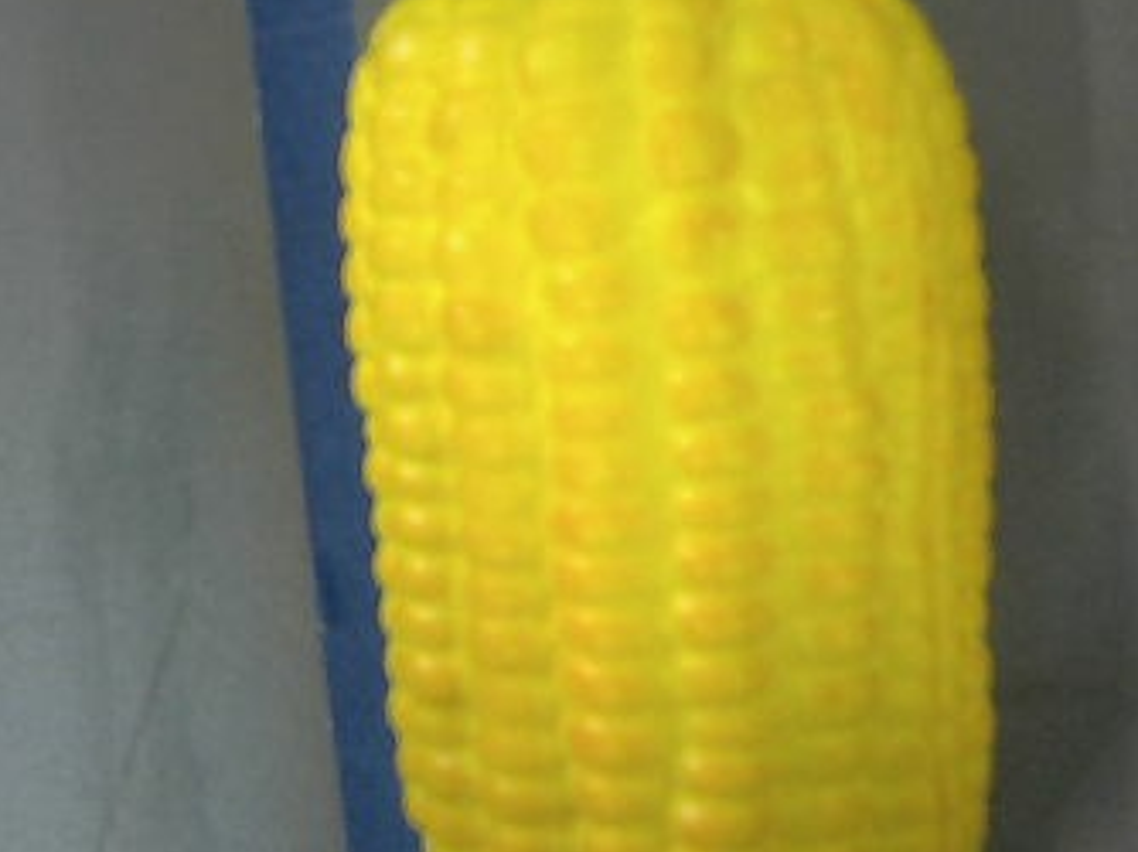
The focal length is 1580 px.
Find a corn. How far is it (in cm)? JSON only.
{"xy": [666, 291], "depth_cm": 10.7}
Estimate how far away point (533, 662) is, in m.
0.11
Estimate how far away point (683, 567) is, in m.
0.11
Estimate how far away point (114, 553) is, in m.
0.16
